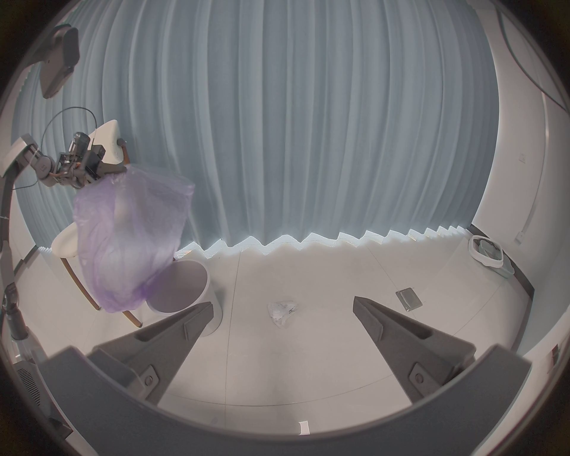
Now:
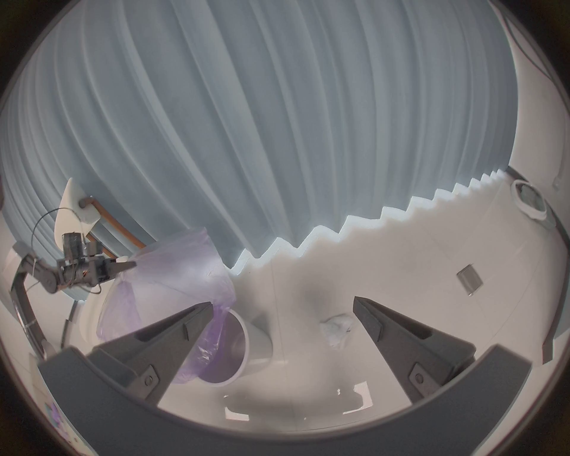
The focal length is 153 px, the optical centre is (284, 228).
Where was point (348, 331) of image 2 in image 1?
[291, 311]
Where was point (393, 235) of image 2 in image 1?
[344, 254]
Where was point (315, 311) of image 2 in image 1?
[266, 295]
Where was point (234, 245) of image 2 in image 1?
[213, 231]
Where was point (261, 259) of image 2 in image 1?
[233, 249]
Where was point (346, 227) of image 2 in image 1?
[308, 240]
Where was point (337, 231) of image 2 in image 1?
[299, 241]
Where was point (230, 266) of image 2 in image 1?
[203, 248]
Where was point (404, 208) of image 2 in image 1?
[358, 237]
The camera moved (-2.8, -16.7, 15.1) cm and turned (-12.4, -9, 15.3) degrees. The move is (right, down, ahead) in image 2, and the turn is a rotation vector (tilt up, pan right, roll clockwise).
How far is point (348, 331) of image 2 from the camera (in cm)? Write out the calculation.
In image 1: (291, 311)
Lens distortion: too large to triangulate
Depth by eye ~ 42.4 cm
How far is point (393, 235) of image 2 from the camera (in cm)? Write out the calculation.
In image 1: (344, 254)
Lens distortion: too large to triangulate
Depth by eye ~ 60.2 cm
